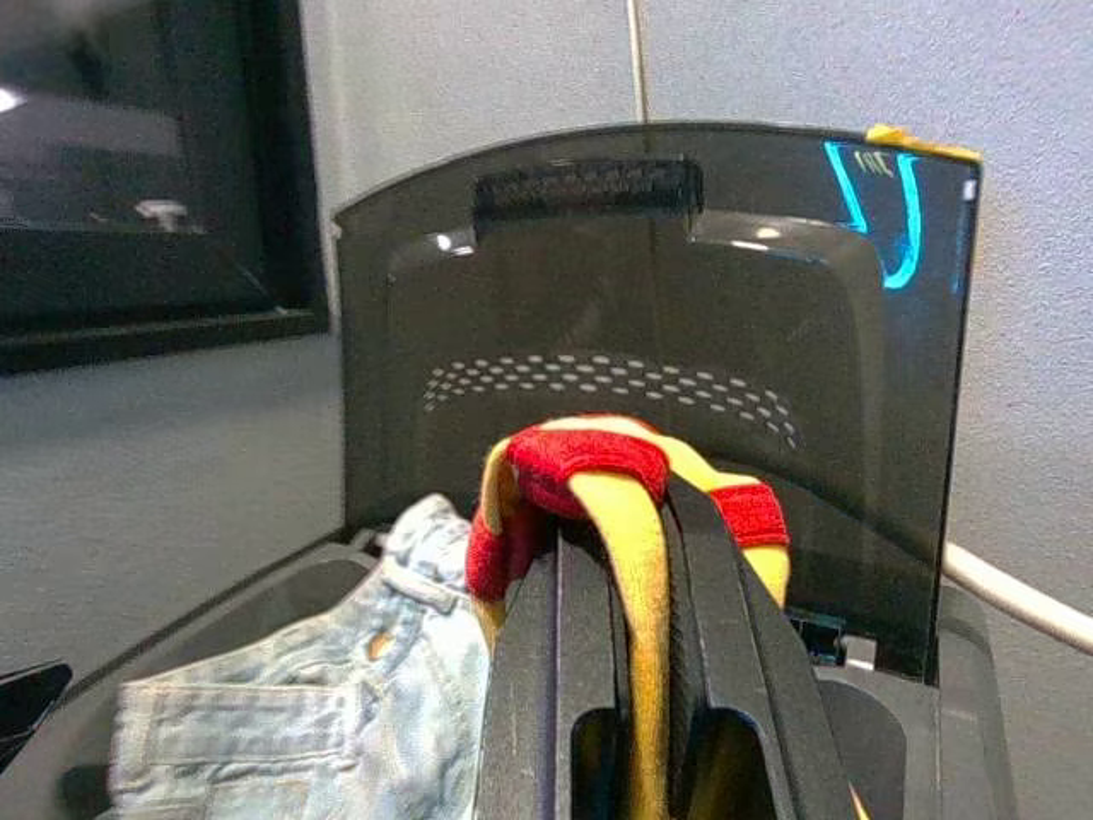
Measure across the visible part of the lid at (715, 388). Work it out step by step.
Actual span ≈ 41.2 cm
Endpoints: (344, 351), (954, 412)
Apparent span = √((954 − 344)² + (412 − 351)²) = 613 px
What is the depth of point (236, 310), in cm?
65.7
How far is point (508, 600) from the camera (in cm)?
9.6
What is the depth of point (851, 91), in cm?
49.4
